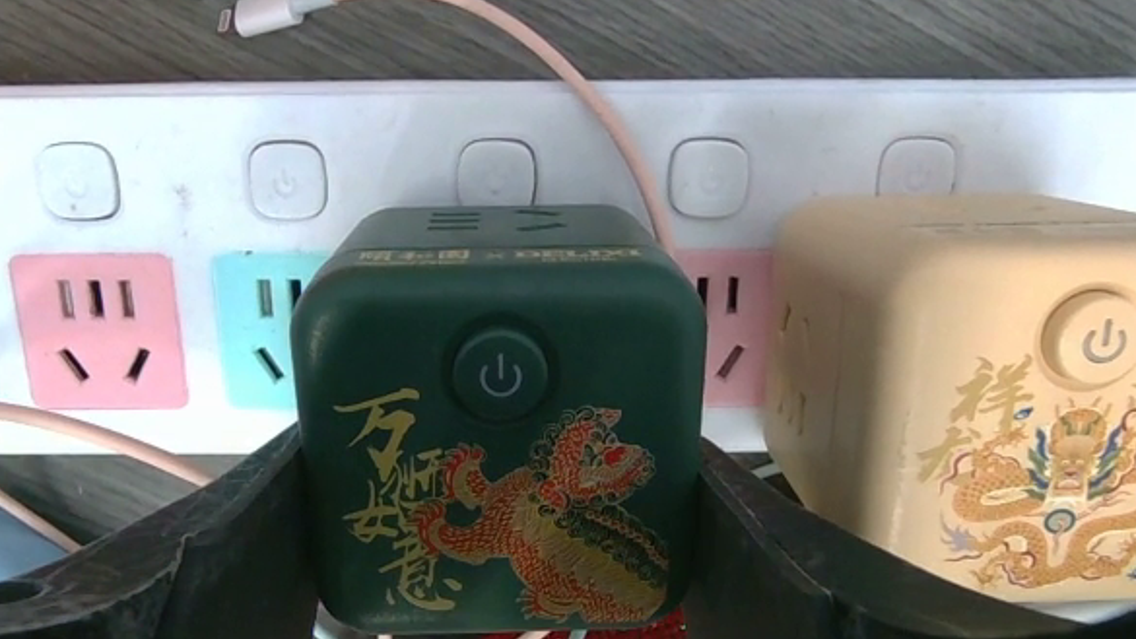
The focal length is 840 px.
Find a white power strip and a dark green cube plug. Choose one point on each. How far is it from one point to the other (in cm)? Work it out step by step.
White power strip: at (181, 177), depth ≈ 16.6 cm
Dark green cube plug: at (501, 323), depth ≈ 11.2 cm
Offset across the image ≈ 7.2 cm
Depth offset = 16.6 - 11.2 = 5.4 cm
Straight-line distance = √(offset across the image² + depth offset²) = √(7.2² + 5.4²) = 9.0 cm
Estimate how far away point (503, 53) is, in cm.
18.9
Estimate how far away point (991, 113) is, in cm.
16.4
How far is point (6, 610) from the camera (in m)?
0.066
